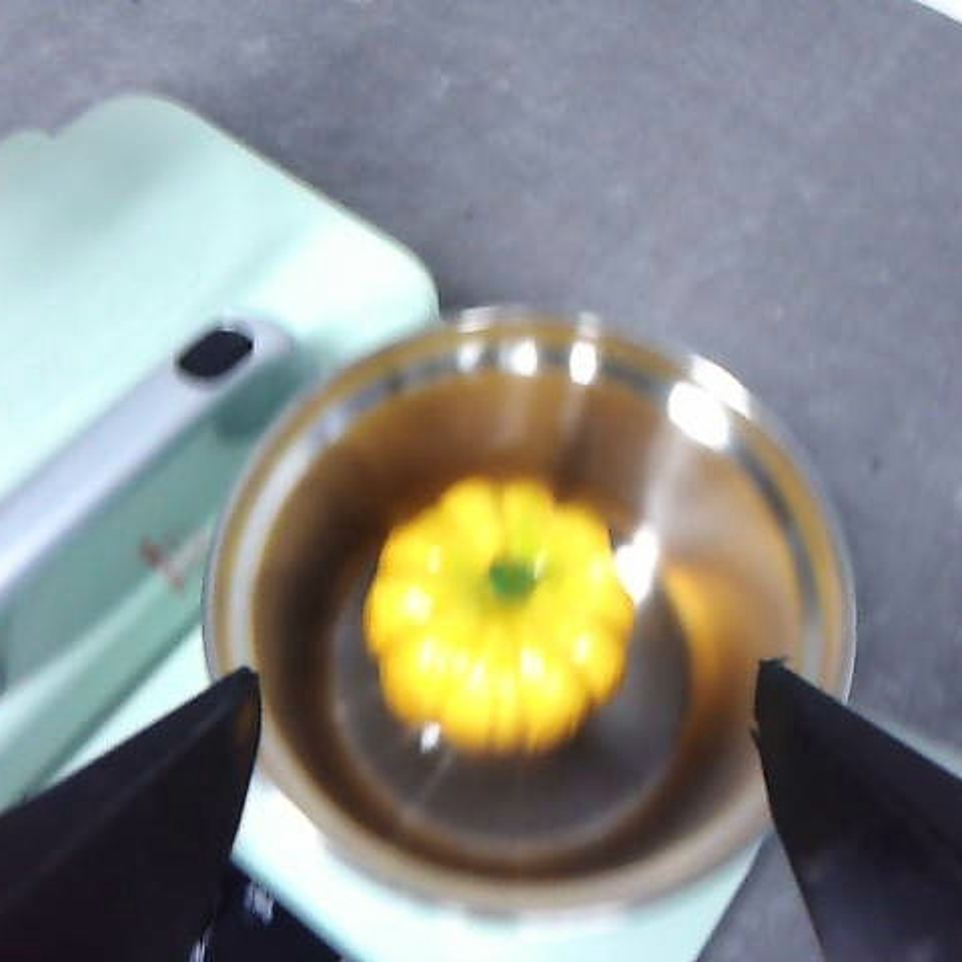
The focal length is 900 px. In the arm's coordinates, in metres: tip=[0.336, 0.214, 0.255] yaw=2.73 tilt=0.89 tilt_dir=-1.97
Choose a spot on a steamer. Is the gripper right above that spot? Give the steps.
Steamer: pixel (530, 682)
Spot straight below the gripper: (506, 849)
Error right in the picture ≈ 0.006 m
Error up in the picture ≈ 0.039 m
Picture right, in the arm's axes = (cos(yaw), sin(yaw)) = (cos(2.73), sin(2.73)) = (-0.916, 0.400)
Picture up, in the arm's axes = (-sin(yaw), cos(yaw)) = (-0.400, -0.916)
Move = error right × picture right + error up × picture up = 0.006 × (-0.916, 0.400) + 0.039 × (-0.400, -0.916) = (-0.021, -0.033) m
Goal = tip + move = (0.336, 0.214) + (-0.021, -0.033) = (0.315, 0.181) m
Distance to move = √((-0.021)² + (-0.033)²) = 0.039 m
Lined up (within 0.02 m)? 0.039 ≥ 0.02, so no
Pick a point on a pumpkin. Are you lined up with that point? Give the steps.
Pumpkin: pixel (502, 612)
Spot straight below the gripper: (506, 849)
Error right in the picture ≈ -0.002 m
Error up in the picture ≈ 0.057 m
Picture right, in the arm's axes = (cos(yaw), sin(yaw)) = (cos(2.73), sin(2.73)) = (-0.916, 0.400)
Picture up, in the arm's axes = (-sin(yaw), cos(yaw)) = (-0.400, -0.916)
Move = error right × picture right + error up × picture up = -0.002 × (-0.916, 0.400) + 0.057 × (-0.400, -0.916) = (-0.021, -0.053) m
Goal = tip + move = (0.336, 0.214) + (-0.021, -0.053) = (0.315, 0.161) m
Distance to move = √((-0.021)² + (-0.053)²) = 0.057 m
Lined up (within 0.02 m)? 0.057 ≥ 0.02, so no
